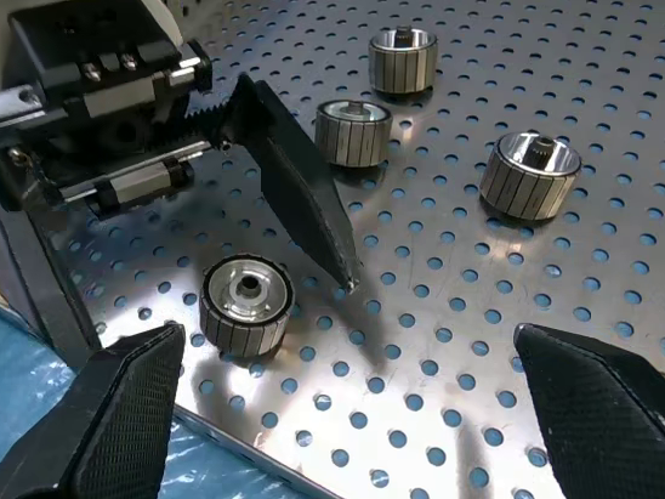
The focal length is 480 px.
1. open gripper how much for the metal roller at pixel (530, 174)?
The metal roller at pixel (530, 174): about 0.032 meters.
